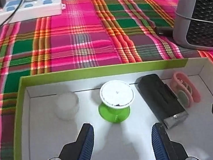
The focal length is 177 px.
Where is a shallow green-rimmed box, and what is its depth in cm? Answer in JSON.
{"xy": [24, 106], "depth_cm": 16.1}
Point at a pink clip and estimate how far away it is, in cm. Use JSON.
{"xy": [187, 86], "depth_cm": 21.0}
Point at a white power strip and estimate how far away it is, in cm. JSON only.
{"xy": [36, 9], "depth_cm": 30.1}
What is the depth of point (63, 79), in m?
0.180
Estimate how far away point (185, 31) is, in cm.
26.1
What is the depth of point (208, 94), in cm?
22.5
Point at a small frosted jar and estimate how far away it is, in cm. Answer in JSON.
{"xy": [67, 105], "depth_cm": 16.7}
